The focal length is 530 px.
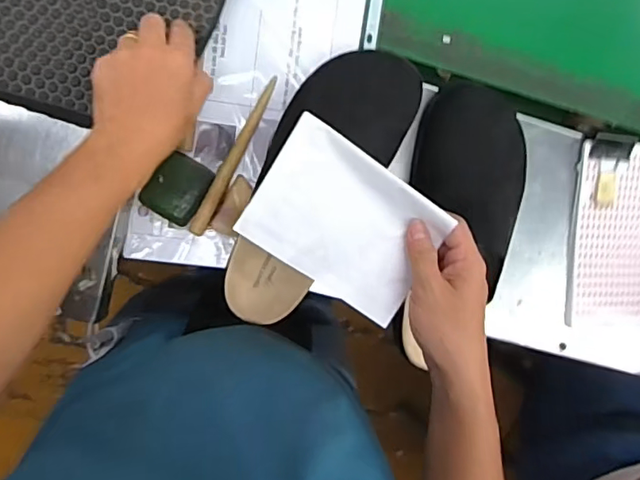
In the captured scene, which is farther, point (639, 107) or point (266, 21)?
point (639, 107)

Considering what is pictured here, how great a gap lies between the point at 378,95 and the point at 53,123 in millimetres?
303

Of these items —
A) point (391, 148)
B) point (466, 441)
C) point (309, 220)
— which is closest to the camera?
point (466, 441)

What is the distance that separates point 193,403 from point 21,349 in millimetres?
113

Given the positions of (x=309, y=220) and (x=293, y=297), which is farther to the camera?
(x=293, y=297)

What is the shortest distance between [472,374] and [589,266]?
31.2 cm

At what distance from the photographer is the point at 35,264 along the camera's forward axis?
0.342 meters

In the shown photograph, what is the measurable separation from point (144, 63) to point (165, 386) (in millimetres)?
241

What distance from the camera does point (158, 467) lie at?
0.941ft

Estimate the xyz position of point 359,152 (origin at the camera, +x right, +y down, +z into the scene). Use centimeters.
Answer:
(3.1, -6.9, 42.2)

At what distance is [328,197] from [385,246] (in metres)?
0.061

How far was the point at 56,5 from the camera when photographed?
0.470m

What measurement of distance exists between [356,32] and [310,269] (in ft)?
0.877

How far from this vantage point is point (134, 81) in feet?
1.326

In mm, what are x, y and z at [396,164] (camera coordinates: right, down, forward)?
(82, -81, 574)

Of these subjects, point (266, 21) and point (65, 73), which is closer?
point (65, 73)

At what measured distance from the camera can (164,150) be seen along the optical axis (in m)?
0.419

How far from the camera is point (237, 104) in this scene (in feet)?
1.801

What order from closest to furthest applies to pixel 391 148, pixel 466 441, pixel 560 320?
pixel 466 441, pixel 391 148, pixel 560 320

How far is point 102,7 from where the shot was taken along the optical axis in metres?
0.475

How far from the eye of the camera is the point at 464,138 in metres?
0.528

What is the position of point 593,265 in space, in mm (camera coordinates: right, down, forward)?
(314, 29, 613)

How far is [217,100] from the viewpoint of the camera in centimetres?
54.7
